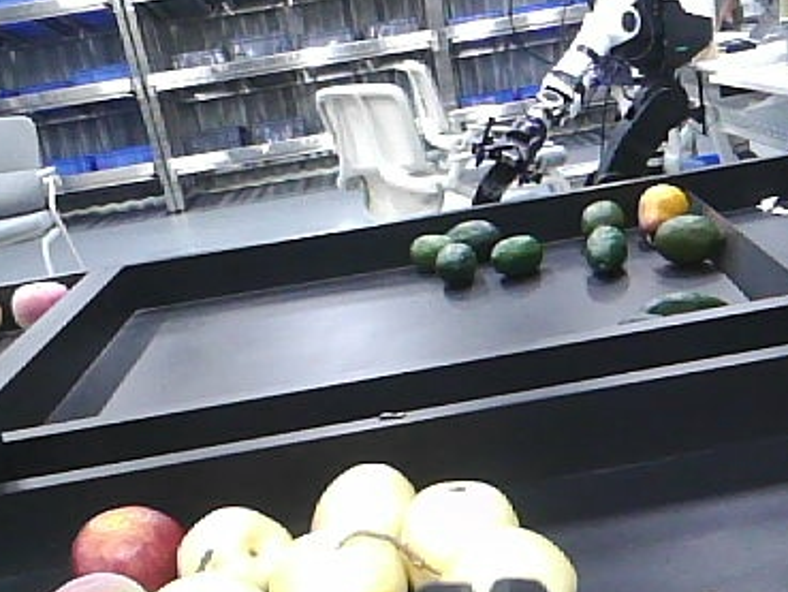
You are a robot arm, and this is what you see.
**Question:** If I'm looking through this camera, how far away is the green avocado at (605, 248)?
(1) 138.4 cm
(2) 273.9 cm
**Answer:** 1

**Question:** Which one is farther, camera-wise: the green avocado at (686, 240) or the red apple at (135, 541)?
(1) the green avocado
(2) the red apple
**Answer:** 1

